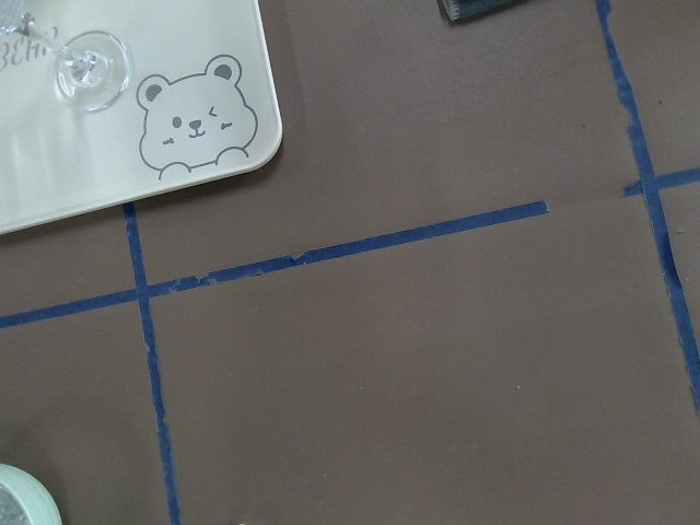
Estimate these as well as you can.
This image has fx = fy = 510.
Camera-to-spot at [674, 323] range? In centimeters, please. Just the number. Answer: 35.5
Tell me if the spot at [448, 189] is beyond 89 centimeters from the camera. Answer: No.
Estimate the distance between the camera and the spot at [96, 257]. In centimeters, please. Just the number. Answer: 42.4
Would you say the spot at [373, 23] sits under 60 centimeters away from the camera? Answer: Yes.
What's the camera depth reading for the spot at [468, 269]? In centimeters, please. Just the number. Answer: 37.9
Find the depth of the spot at [401, 253]. In centimeters, please. Just the number. Answer: 38.7
